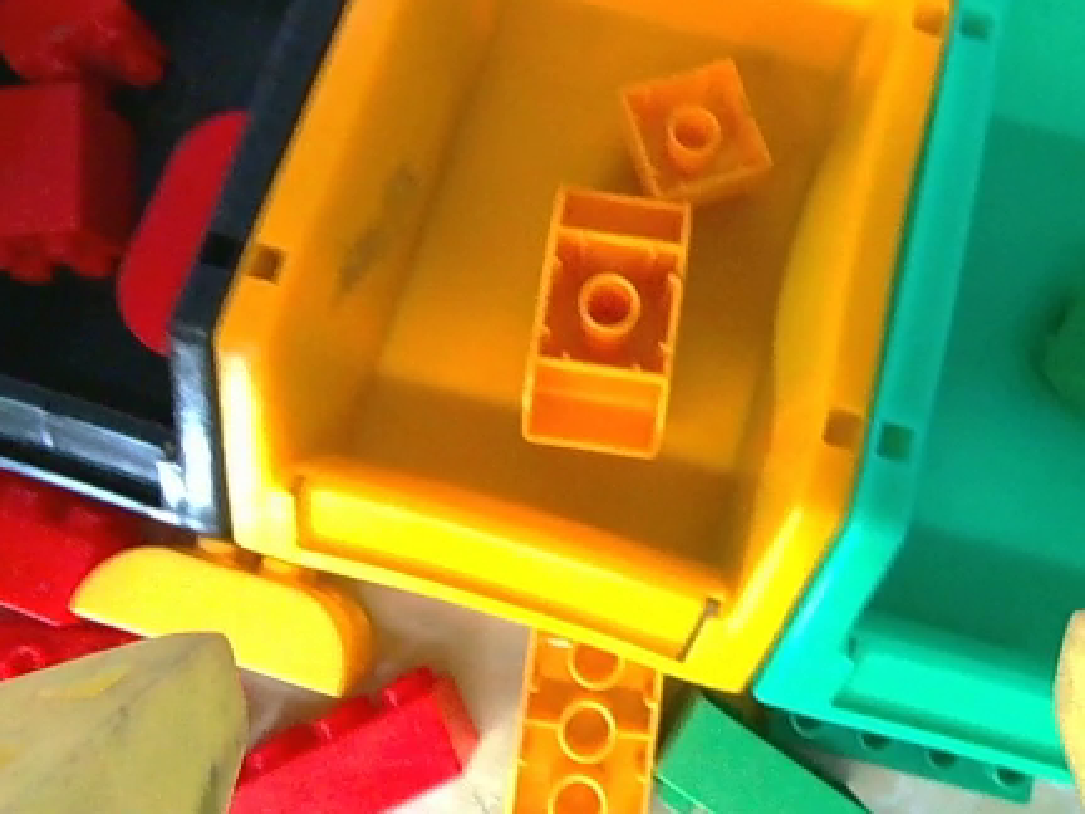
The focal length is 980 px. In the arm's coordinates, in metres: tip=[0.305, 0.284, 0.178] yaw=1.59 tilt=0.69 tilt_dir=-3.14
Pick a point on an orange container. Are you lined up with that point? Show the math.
Orange container: pixel (576, 538)
Where the gripper would land if lowered vertically: (640, 602)
Gap right in the picture ≈ -0.014 m
Gap up in the picture ≈ 0.013 m
Picture right, in the arm's axes = (cos(yaw), sin(yaw)) = (cos(1.59), sin(1.59)) = (-0.019, 1.000)
Picture up, in the arm's axes = (-sin(yaw), cos(yaw)) = (-1.000, -0.019)
Move = gap right × picture right + gap up × picture up = -0.014 × (-0.019, 1.000) + 0.013 × (-1.000, -0.019) = (-0.013, -0.014) m
Target = tip + move = (0.305, 0.284) + (-0.013, -0.014) = (0.292, 0.270) m
Length of the move = √((-0.013)² + (-0.014)²) = 0.019 m
Lined up (within 0.02 m)? 0.019 < 0.02, so yes
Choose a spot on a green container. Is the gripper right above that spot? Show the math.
Green container: pixel (925, 664)
Where the gripper would land if lowered vertically: (640, 602)
Gap right in the picture ≈ 0.061 m
Gap up in the picture ≈ -0.014 m
Picture right, in the arm's axes = (cos(yaw), sin(yaw)) = (cos(1.59), sin(1.59)) = (-0.019, 1.000)
Picture up, in the arm's axes = (-sin(yaw), cos(yaw)) = (-1.000, -0.019)
Move = gap right × picture right + gap up × picture up = 0.061 × (-0.019, 1.000) + (-0.014) × (-1.000, -0.019) = (0.013, 0.061) m
Target = tip + move = (0.305, 0.284) + (0.013, 0.061) = (0.318, 0.345) m
Length of the move = √(0.013² + 0.061²) = 0.062 m
Lined up (within 0.02 m)? 0.062 ≥ 0.02, so no
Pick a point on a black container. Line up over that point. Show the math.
Black container: pixel (197, 363)
Where the gripper would land if lowered vertically: (640, 602)
Gap right in the picture ≈ -0.084 m
Gap up in the picture ≈ 0.048 m
Picture right, in the arm's axes = (cos(yaw), sin(yaw)) = (cos(1.59), sin(1.59)) = (-0.019, 1.000)
Picture up, in the arm's axes = (-sin(yaw), cos(yaw)) = (-1.000, -0.019)
Move = gap right × picture right + gap up × picture up = -0.084 × (-0.019, 1.000) + 0.048 × (-1.000, -0.019) = (-0.046, -0.085) m
Target = tip + move = (0.305, 0.284) + (-0.046, -0.085) = (0.259, 0.199) m
Length of the move = √((-0.046)² + (-0.085)²) = 0.097 m
Lined up before the move (within 0.02 m)? 0.097 ≥ 0.02, so no
